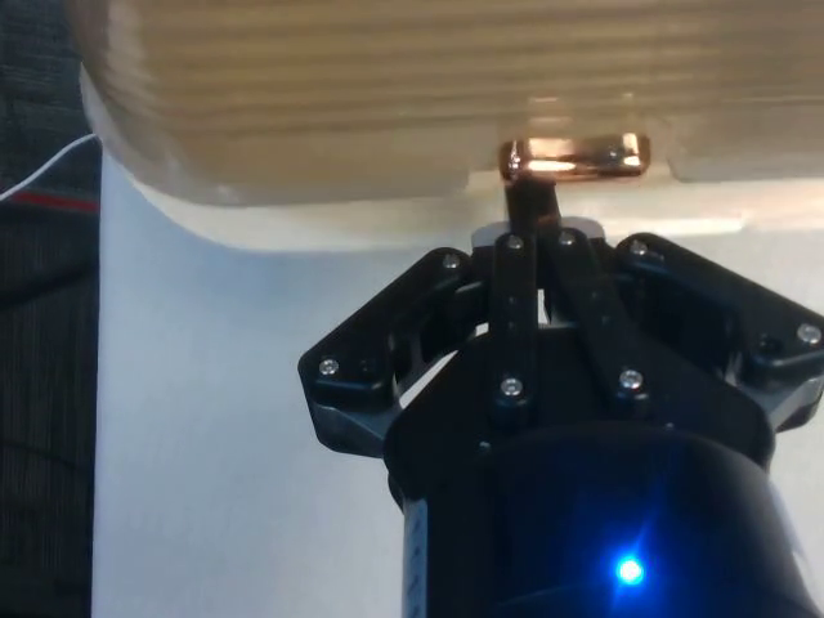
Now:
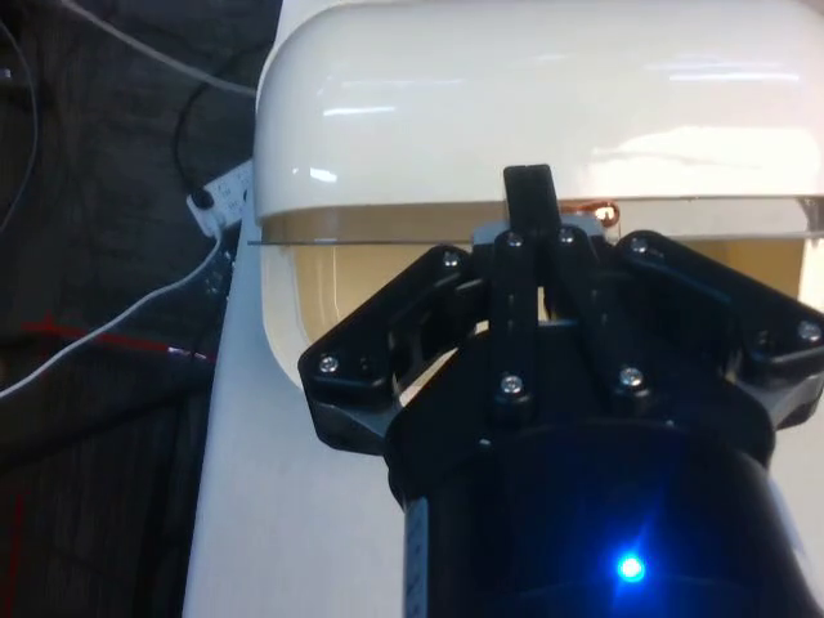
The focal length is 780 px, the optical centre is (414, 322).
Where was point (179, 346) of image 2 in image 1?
hidden
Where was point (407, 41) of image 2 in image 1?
out of view
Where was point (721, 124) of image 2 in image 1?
out of view
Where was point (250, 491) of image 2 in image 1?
[158, 384]
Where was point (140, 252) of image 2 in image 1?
[61, 95]
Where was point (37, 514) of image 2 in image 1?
out of view
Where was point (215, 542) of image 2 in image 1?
[119, 448]
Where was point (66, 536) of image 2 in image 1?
[14, 416]
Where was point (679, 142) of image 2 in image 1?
out of view
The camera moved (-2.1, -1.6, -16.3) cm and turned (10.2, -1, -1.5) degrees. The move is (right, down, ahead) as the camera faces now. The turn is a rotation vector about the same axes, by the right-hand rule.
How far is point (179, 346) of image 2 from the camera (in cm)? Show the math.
Match in image 1: hidden, so can't triangulate
Estimated depth ≈ 149.7 cm
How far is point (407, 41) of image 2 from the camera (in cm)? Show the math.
Match in image 1: out of view, so can't triangulate
Estimated depth ≈ 37.8 cm
